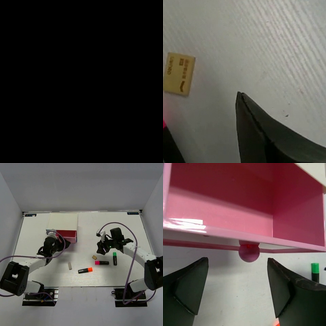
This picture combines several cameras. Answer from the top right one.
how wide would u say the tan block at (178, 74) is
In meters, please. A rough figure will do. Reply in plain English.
From the image, the width of the tan block at (178, 74) is estimated at 0.02 meters.
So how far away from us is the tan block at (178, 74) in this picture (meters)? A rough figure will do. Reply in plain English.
In camera coordinates, the tan block at (178, 74) has a depth of 0.23 meters.
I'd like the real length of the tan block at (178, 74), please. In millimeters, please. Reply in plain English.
The length of the tan block at (178, 74) is about 33 millimeters.
